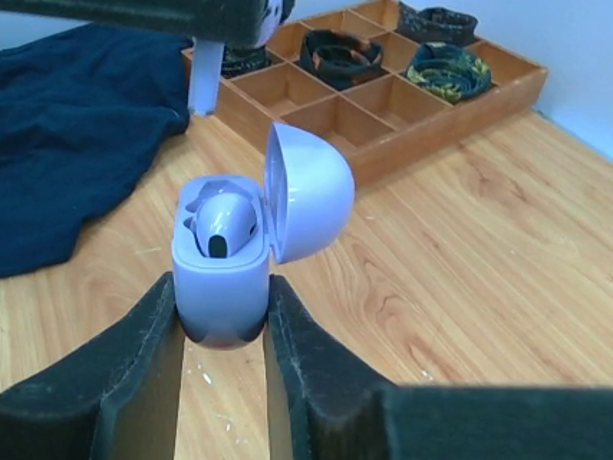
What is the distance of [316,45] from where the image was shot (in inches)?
24.60

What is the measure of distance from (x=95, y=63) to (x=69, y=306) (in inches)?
13.87

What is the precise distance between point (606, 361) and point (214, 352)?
284 mm

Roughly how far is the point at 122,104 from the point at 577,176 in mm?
488

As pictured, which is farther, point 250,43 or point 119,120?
point 119,120

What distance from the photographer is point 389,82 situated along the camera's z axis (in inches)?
24.72

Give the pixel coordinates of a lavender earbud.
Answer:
(207, 82)

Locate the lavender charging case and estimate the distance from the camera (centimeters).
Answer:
(223, 283), 10.9 centimeters

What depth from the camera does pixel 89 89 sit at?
606mm

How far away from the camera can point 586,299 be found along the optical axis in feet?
1.547

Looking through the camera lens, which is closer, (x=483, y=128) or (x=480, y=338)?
(x=480, y=338)

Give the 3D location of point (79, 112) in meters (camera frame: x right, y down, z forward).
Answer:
(-0.230, -0.119, 0.543)

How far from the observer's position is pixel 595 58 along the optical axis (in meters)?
0.648

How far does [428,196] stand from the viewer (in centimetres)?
55.2

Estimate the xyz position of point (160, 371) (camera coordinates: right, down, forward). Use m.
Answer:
(-0.026, 0.025, 0.099)

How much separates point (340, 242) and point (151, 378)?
403 mm

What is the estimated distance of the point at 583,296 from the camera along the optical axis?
47.4cm

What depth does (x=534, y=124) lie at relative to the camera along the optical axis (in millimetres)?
675

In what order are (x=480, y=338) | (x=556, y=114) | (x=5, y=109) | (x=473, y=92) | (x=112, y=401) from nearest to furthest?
1. (x=112, y=401)
2. (x=480, y=338)
3. (x=5, y=109)
4. (x=473, y=92)
5. (x=556, y=114)
